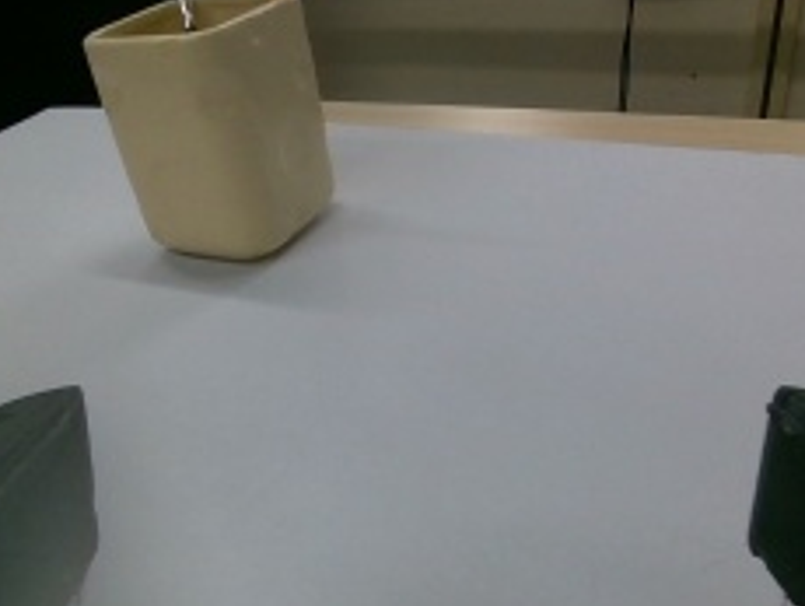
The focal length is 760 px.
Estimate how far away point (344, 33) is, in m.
1.653
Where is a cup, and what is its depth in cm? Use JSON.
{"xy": [215, 120], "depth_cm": 32.7}
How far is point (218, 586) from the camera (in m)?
0.219
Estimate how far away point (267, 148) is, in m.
0.347
